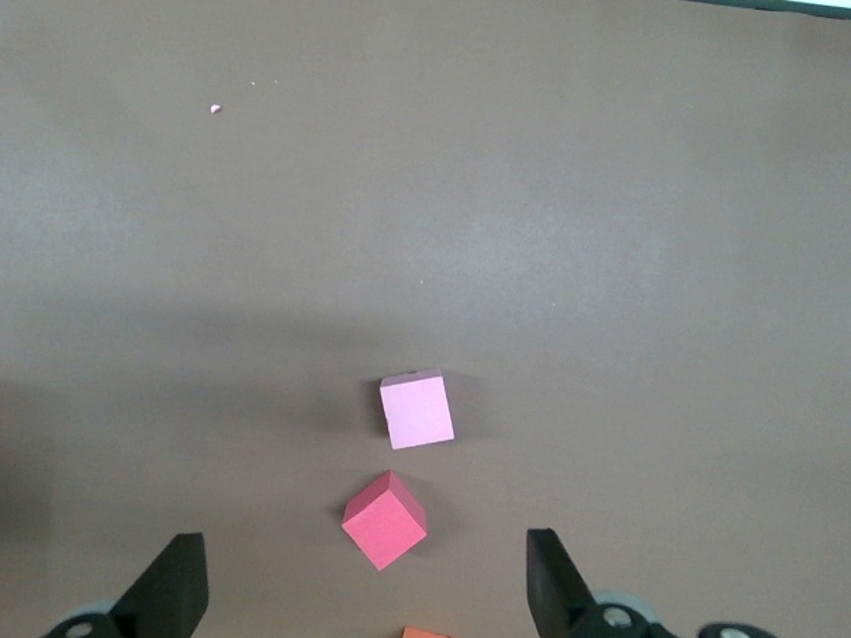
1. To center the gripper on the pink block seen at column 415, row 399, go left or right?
right
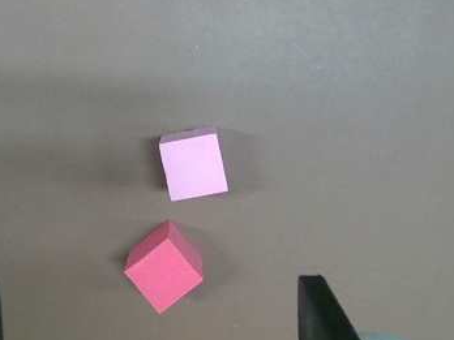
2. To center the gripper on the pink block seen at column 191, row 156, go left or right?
right
